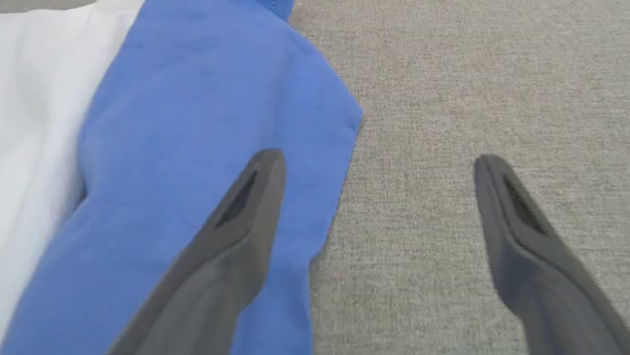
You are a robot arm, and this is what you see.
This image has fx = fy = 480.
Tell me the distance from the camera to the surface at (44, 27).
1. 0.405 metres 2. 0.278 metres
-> 2. 0.278 metres
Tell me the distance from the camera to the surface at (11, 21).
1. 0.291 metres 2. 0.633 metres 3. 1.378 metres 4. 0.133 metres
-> 1. 0.291 metres
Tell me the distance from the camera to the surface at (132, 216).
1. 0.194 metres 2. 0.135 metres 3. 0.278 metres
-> 2. 0.135 metres
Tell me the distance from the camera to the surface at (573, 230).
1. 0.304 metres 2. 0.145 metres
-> 2. 0.145 metres
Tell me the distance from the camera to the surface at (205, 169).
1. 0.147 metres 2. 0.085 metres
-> 1. 0.147 metres
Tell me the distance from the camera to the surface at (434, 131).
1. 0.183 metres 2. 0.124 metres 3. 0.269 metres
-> 1. 0.183 metres
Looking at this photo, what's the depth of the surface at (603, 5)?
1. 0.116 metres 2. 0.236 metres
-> 2. 0.236 metres
